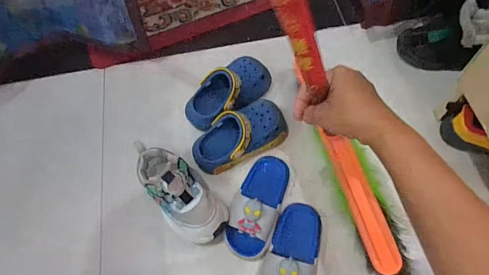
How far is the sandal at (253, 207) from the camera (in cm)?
56.6
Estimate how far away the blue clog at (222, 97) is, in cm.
66.2
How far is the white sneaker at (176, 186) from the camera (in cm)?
56.7
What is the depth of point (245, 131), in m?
0.572
